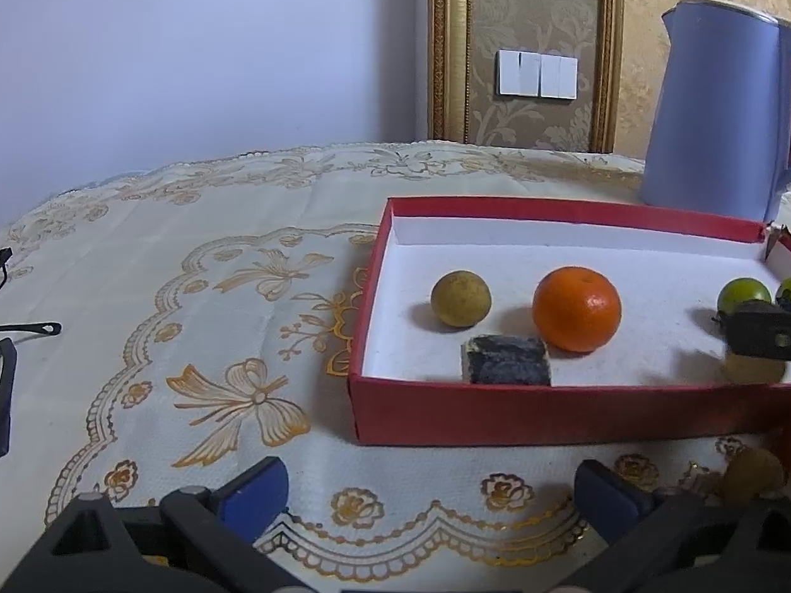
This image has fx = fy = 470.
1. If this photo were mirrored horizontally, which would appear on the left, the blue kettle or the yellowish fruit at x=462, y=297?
the blue kettle
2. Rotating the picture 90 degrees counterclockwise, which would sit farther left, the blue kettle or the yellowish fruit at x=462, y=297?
the blue kettle
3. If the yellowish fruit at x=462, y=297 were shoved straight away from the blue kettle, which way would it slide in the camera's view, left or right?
left
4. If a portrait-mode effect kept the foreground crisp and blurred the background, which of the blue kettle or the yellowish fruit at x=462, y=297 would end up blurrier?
the blue kettle
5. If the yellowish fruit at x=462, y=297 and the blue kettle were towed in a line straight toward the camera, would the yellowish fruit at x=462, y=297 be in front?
yes
